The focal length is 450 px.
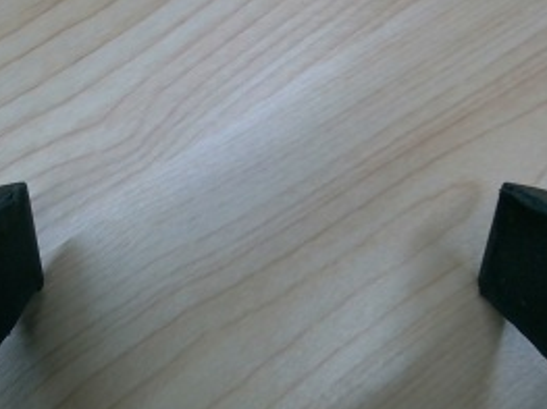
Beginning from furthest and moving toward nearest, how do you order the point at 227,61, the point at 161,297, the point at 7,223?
the point at 227,61 > the point at 161,297 > the point at 7,223

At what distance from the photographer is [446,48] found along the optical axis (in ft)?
0.410

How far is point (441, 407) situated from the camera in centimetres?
9.1

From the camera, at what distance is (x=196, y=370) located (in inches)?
3.50

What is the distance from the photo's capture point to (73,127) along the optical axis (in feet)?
0.347

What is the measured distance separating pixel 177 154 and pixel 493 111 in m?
0.079

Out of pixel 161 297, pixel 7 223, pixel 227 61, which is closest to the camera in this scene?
pixel 7 223

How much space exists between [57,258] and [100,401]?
3.1cm

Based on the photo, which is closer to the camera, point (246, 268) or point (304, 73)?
point (246, 268)

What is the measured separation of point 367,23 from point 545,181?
0.196 feet

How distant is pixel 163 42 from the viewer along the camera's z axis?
0.385ft

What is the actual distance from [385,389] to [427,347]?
0.012 m

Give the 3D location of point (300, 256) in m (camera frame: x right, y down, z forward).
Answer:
(0.006, 0.011, 0.100)

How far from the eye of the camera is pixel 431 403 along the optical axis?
9.1 centimetres

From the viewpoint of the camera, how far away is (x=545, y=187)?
0.112 m

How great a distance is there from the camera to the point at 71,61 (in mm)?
113

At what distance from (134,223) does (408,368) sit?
6.5 centimetres

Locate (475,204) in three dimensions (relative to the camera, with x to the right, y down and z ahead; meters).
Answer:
(0.046, 0.000, 0.108)

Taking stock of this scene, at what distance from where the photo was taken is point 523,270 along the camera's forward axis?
0.081 metres

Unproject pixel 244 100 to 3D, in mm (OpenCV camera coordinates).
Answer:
(-8, -26, 113)

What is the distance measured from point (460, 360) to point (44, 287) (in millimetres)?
88

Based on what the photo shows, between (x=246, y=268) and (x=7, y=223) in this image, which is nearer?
(x=7, y=223)

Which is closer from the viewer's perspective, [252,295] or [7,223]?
[7,223]
